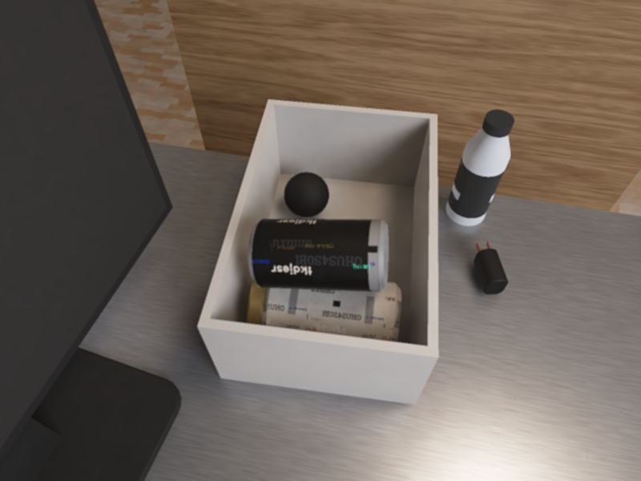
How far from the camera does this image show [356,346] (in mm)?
399

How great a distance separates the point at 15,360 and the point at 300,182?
0.342 m

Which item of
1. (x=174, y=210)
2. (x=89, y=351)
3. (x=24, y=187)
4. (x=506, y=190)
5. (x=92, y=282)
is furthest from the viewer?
(x=506, y=190)

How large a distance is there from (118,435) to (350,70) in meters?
0.687

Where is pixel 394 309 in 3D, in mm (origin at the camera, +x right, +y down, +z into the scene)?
(71, 66, 468)

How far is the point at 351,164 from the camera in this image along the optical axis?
641 mm

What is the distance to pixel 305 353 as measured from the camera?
42.5 cm

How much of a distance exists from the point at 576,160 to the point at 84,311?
88.6cm

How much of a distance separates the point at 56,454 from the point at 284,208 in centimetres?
36.1

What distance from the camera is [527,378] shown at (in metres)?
0.506

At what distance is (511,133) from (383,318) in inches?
23.79

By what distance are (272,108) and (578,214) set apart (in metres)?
0.415

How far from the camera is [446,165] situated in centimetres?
101.1

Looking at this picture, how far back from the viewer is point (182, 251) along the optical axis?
1.971 feet

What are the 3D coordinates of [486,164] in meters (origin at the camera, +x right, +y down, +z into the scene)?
(0.183, -0.083, 0.537)

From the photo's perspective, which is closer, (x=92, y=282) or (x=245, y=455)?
(x=92, y=282)

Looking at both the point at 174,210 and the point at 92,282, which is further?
the point at 174,210

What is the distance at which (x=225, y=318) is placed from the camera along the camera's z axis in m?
0.465

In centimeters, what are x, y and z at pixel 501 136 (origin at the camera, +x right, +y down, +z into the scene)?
(19.1, -10.9, 51.6)

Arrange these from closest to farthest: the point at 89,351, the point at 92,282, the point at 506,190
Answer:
the point at 92,282 < the point at 89,351 < the point at 506,190

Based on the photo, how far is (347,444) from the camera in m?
0.468

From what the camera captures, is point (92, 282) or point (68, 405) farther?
point (68, 405)

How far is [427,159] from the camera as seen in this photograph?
543 mm
